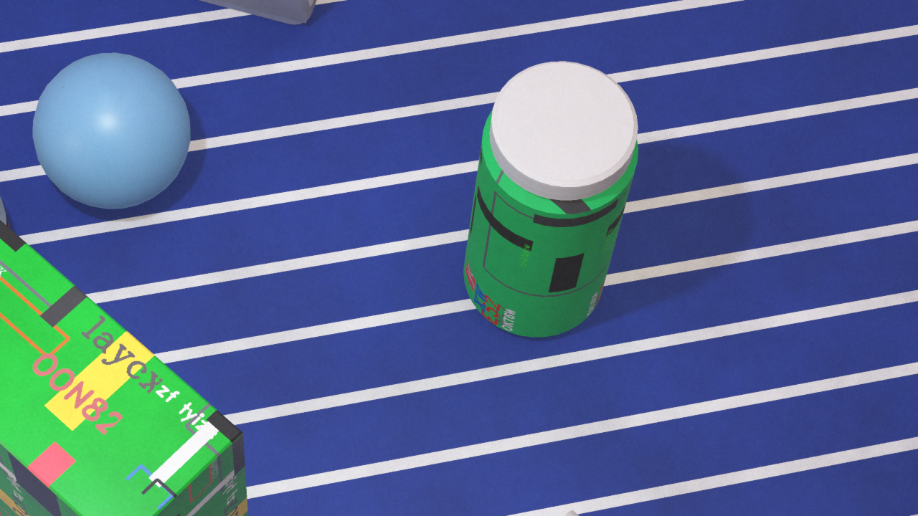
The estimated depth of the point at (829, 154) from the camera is 105.9 cm.
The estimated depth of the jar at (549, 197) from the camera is 88.6 cm.
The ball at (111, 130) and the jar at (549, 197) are 20.8 cm apart.
